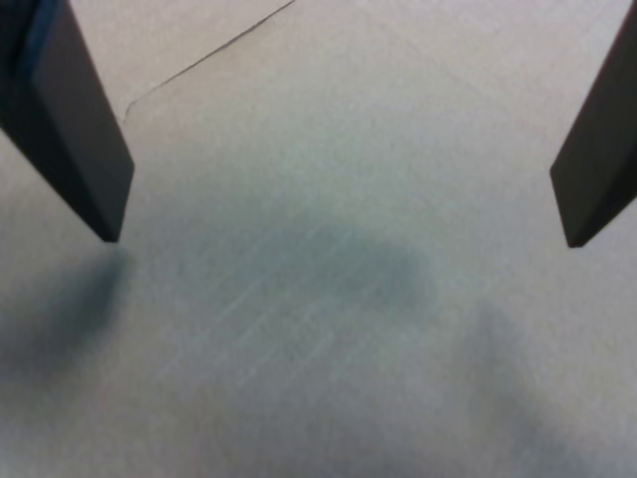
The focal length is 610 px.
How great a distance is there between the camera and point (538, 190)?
0.184 meters

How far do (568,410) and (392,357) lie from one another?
4.5 cm

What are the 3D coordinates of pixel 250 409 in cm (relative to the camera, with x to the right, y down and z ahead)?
(-1.7, 4.1, 14.5)

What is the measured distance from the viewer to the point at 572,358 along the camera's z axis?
0.161 meters

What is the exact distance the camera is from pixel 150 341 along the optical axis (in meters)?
0.150

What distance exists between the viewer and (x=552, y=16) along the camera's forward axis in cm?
22.3

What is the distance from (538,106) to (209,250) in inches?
4.58

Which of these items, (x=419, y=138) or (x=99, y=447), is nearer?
(x=99, y=447)

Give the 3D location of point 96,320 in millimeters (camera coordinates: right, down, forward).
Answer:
(-55, 20, 151)

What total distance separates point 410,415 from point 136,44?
138mm

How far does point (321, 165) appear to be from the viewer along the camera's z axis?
180 mm

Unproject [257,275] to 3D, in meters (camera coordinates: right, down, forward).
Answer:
(-0.017, 0.010, 0.161)

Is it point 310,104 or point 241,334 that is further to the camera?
point 310,104

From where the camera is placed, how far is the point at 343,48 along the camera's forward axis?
203 mm

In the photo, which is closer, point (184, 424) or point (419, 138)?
point (184, 424)

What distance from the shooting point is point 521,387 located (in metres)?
0.156

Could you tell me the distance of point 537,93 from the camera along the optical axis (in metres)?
0.203

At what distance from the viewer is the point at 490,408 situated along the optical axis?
0.152m

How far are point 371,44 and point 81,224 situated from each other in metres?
0.110

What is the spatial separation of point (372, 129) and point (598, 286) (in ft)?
0.258

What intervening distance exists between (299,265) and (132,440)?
0.191 ft
